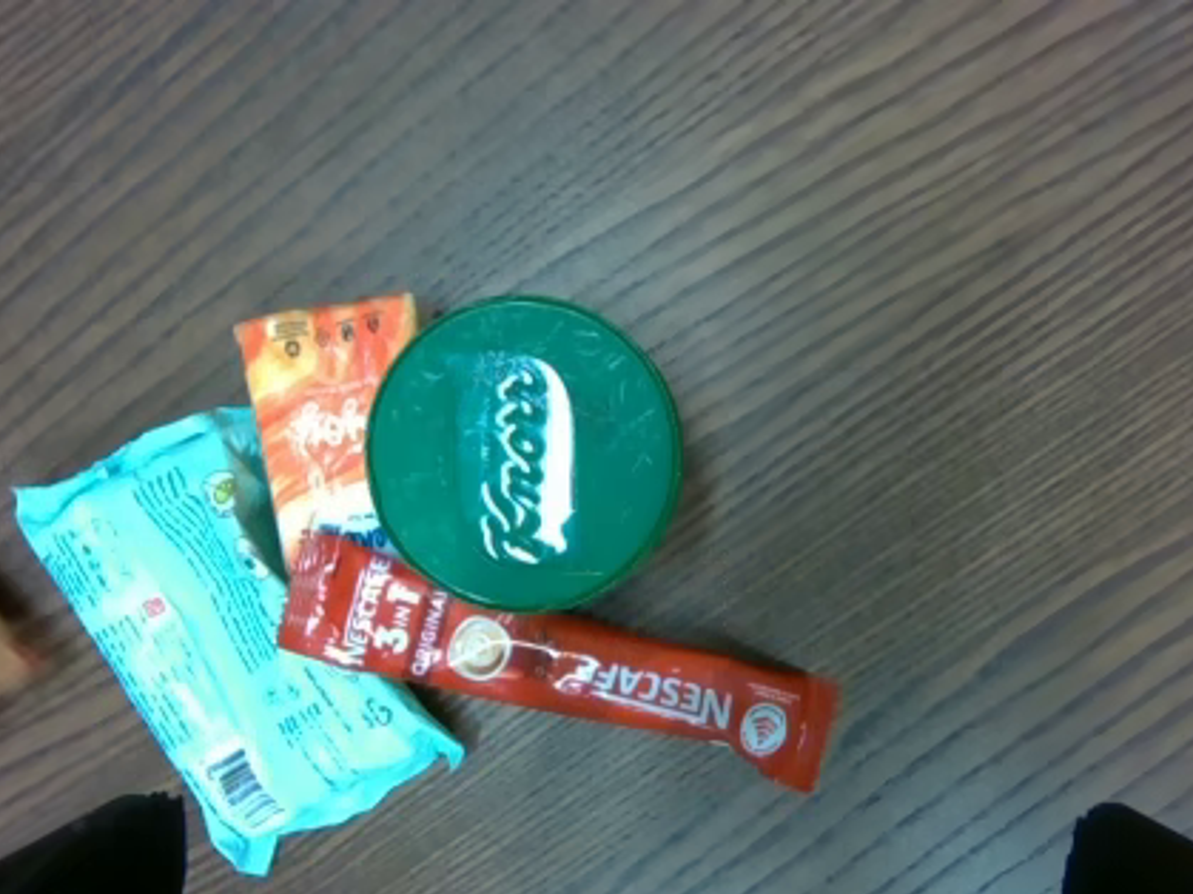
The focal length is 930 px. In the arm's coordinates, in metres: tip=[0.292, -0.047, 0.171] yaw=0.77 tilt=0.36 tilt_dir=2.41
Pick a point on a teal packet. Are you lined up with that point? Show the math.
Teal packet: at (291, 738)
Where the gripper would land: (649, 584)
Error right in the picture ≈ -0.100 m
Error up in the picture ≈ -0.042 m
Picture right, in the arm's axes = (cos(yaw), sin(yaw)) = (cos(0.77), sin(0.77)) = (0.718, 0.696)
Picture up, in the arm's axes = (-sin(yaw), cos(yaw)) = (-0.696, 0.718)
Move = error right × picture right + error up × picture up = -0.100 × (0.718, 0.696) + (-0.042) × (-0.696, 0.718) = (-0.043, -0.100) m
New position = tip + move = (0.292, -0.047) + (-0.043, -0.100) = (0.249, -0.147) m
Length of the move = √((-0.043)² + (-0.100)²) = 0.109 m
Lined up (within 0.02 m)? 0.109 ≥ 0.02, so no
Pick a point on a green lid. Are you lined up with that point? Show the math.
Green lid: at (528, 431)
Where the gripper would land: (649, 584)
Error right in the picture ≈ -0.024 m
Error up in the picture ≈ 0.044 m
Picture right, in the arm's axes = (cos(yaw), sin(yaw)) = (cos(0.77), sin(0.77)) = (0.718, 0.696)
Picture up, in the arm's axes = (-sin(yaw), cos(yaw)) = (-0.696, 0.718)
Move = error right × picture right + error up × picture up = -0.024 × (0.718, 0.696) + 0.044 × (-0.696, 0.718) = (-0.048, 0.015) m
New position = tip + move = (0.292, -0.047) + (-0.048, 0.015) = (0.244, -0.032) m
Length of the move = √((-0.048)² + 0.015²) = 0.050 m
Lined up (within 0.02 m)? 0.050 ≥ 0.02, so no
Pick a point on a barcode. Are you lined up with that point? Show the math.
Barcode: at (254, 810)
Where the gripper would land: (649, 584)
Error right in the picture ≈ -0.112 m
Error up in the picture ≈ -0.064 m
Picture right, in the arm's axes = (cos(yaw), sin(yaw)) = (cos(0.77), sin(0.77)) = (0.718, 0.696)
Picture up, in the arm's axes = (-sin(yaw), cos(yaw)) = (-0.696, 0.718)
Move = error right × picture right + error up × picture up = -0.112 × (0.718, 0.696) + (-0.064) × (-0.696, 0.718) = (-0.036, -0.124) m
New position = tip + move = (0.292, -0.047) + (-0.036, -0.124) = (0.256, -0.171) m
Length of the move = √((-0.036)² + (-0.124)²) = 0.129 m
Lined up (within 0.02 m)? 0.129 ≥ 0.02, so no
